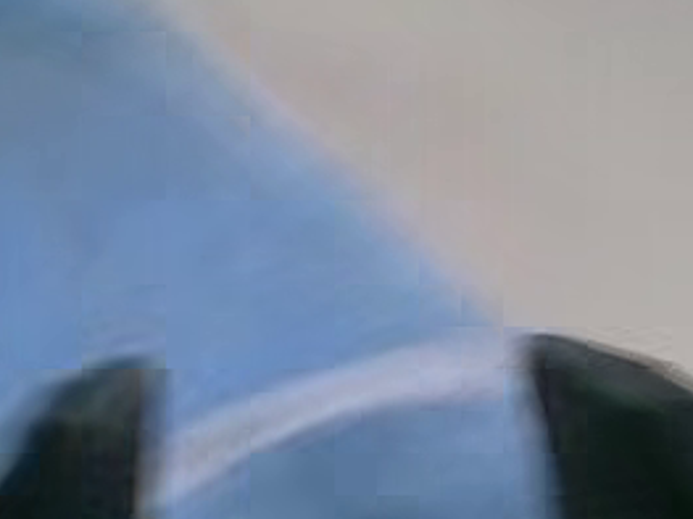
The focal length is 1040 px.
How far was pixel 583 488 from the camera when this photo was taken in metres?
0.091

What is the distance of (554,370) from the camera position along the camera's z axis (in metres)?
0.101

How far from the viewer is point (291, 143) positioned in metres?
0.258

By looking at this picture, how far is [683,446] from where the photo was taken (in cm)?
7.8
